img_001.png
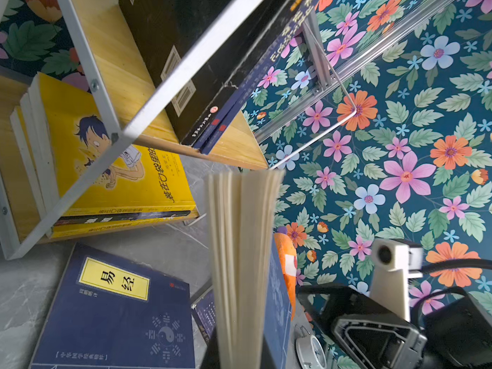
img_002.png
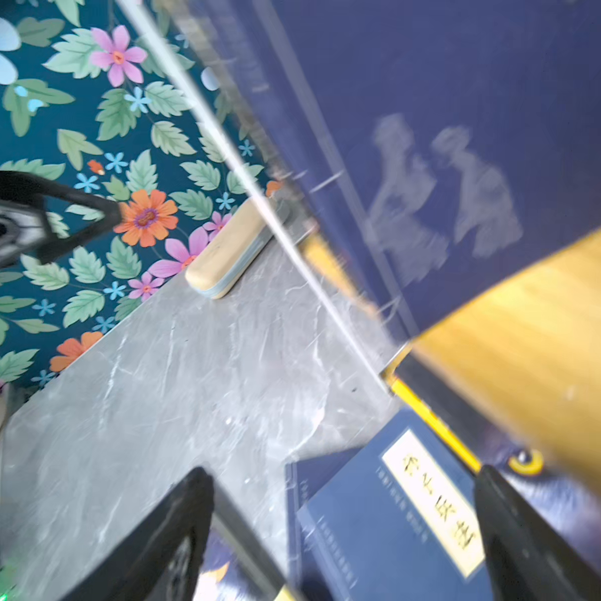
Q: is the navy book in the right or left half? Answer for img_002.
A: right
